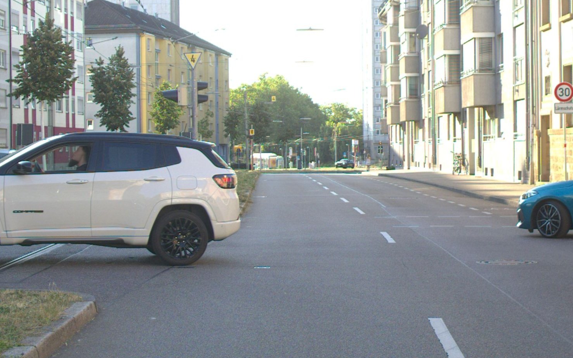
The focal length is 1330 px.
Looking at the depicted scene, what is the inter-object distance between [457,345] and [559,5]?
35.8 metres

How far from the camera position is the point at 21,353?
8.94 m

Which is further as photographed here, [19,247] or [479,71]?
[479,71]

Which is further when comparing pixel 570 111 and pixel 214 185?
pixel 570 111

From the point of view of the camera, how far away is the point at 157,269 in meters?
16.3

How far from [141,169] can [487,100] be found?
126 feet

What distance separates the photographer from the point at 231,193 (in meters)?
16.6

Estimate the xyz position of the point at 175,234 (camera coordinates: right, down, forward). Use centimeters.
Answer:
(-137, 69, 1651)

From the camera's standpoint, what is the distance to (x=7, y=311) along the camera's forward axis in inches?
436

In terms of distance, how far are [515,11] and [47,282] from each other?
39.4 meters

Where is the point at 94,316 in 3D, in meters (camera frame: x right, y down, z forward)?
(-1.61, 1.14, 11.15)

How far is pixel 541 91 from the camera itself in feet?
151

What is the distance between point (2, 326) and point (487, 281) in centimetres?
657

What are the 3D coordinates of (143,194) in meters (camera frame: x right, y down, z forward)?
(-1.76, 0.19, 16.44)

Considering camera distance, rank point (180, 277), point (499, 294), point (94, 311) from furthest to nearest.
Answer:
1. point (180, 277)
2. point (499, 294)
3. point (94, 311)

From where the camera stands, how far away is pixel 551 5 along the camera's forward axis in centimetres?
4500

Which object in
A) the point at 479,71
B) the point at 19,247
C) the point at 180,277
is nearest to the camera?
the point at 180,277

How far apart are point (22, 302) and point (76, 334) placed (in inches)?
80.5

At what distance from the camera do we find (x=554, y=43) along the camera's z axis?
44679 mm

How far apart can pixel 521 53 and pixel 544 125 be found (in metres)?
5.36

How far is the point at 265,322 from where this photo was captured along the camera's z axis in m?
11.4

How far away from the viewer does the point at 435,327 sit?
444 inches
